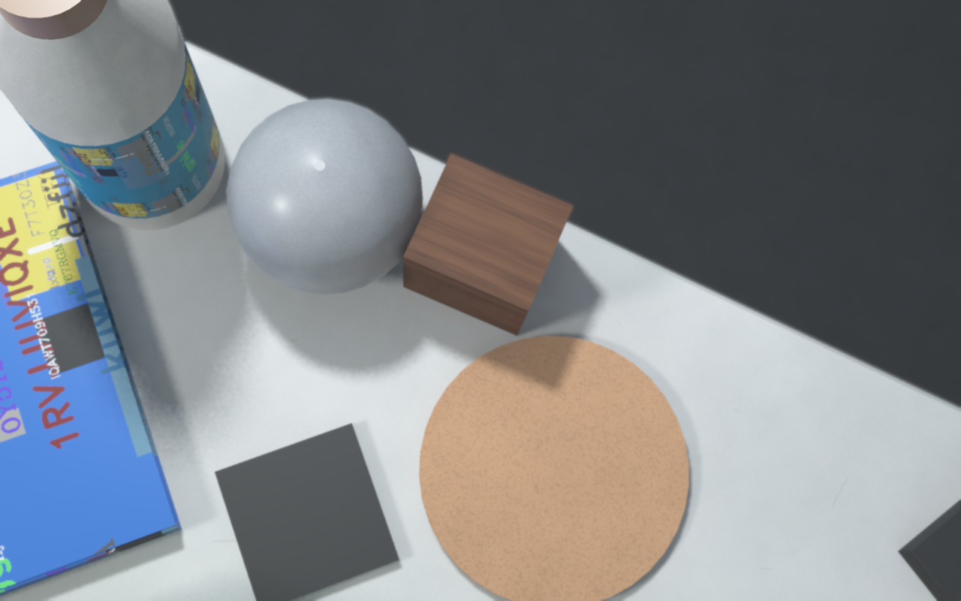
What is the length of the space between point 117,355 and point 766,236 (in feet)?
2.903

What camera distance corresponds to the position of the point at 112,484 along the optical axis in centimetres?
43.2

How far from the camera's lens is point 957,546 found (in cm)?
44.4

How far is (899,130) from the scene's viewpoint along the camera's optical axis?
49.58 inches

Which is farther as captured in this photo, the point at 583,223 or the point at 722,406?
the point at 583,223

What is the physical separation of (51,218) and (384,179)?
128 millimetres

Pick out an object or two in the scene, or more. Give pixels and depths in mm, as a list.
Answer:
- coaster (553, 471): 449 mm
- block (483, 244): 427 mm

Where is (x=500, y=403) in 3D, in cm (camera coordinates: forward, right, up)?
(45.4, 0.7, -3.7)

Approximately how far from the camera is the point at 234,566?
43.9 cm

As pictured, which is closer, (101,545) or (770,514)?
(101,545)

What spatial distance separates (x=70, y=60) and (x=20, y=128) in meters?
0.139

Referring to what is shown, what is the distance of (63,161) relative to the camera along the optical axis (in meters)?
0.401

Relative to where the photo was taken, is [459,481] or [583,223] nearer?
[459,481]

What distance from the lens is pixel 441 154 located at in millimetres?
1225

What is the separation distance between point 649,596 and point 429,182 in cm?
17.0

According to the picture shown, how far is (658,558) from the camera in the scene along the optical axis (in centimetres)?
44.5

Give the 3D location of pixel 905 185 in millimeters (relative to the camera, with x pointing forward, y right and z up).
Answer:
(1247, 416, 113)

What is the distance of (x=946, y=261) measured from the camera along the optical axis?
4.039 feet
